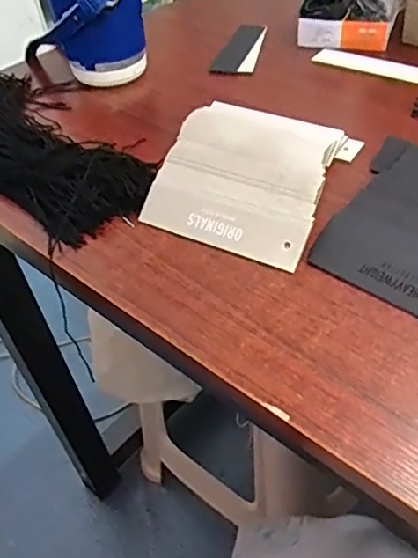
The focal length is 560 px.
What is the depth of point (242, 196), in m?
0.413
